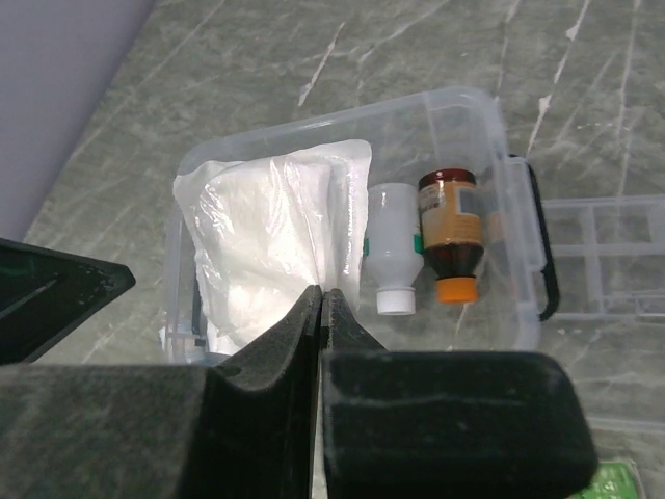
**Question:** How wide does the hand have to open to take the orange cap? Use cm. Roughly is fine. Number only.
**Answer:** 2

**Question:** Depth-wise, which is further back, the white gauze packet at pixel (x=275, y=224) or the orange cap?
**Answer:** orange cap

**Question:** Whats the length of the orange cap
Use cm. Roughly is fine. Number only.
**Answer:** 3

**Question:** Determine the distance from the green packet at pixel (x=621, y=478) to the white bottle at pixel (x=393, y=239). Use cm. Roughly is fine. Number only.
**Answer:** 21

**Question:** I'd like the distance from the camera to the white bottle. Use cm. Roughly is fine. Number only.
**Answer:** 31

